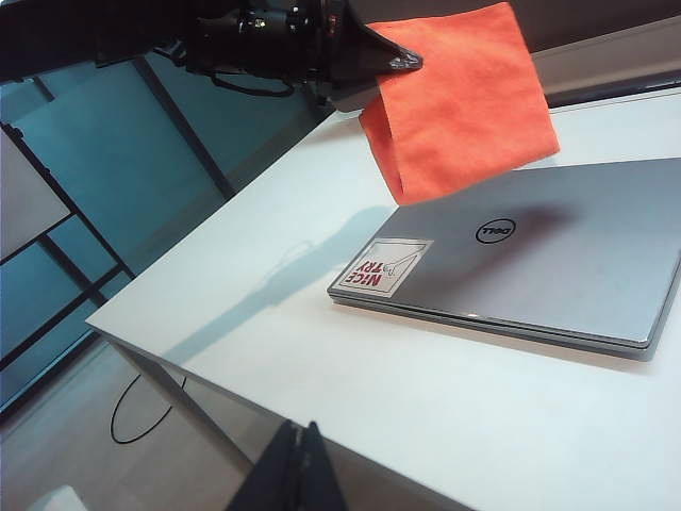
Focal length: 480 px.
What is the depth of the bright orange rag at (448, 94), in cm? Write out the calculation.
Real size ≈ 15.8 cm
Endpoints: (363, 126), (532, 64)
Size in the image = √((532 − 363)² + (126 − 64)²) = 180 px
Distance = focal length × real size ÷ size in the image = 480 × 15.8 ÷ 180 = 42.1 cm
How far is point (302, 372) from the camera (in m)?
0.489
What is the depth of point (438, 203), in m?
0.591
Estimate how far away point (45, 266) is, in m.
2.679
